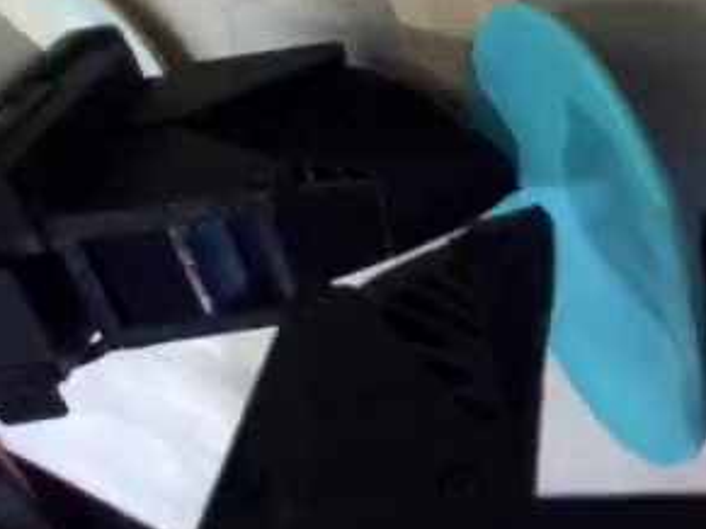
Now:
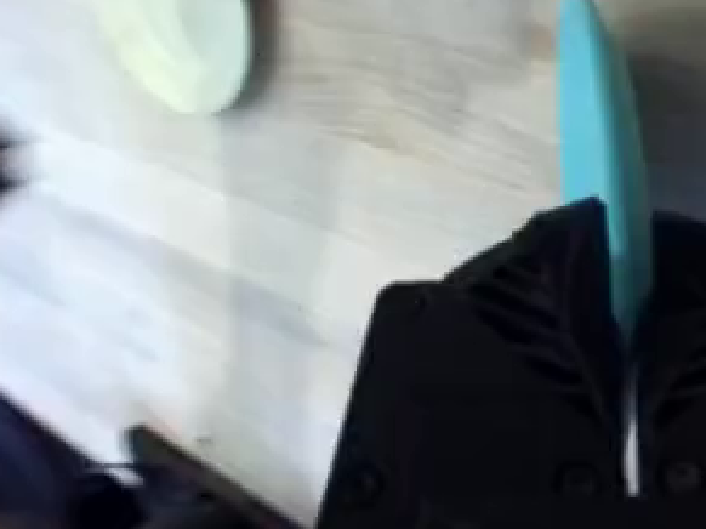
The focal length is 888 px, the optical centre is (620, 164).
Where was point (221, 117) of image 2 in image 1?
hidden
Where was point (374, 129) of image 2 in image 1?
hidden
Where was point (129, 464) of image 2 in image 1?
out of view
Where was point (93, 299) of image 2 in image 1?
[155, 409]
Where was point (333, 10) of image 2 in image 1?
hidden
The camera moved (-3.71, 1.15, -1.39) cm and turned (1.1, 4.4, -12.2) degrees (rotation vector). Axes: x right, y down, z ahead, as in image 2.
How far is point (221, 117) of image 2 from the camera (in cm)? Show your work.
Match in image 1: hidden, so can't triangulate
Depth ~ 38.4 cm
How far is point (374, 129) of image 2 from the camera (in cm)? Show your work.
Match in image 1: hidden, so can't triangulate
Depth ~ 32.7 cm
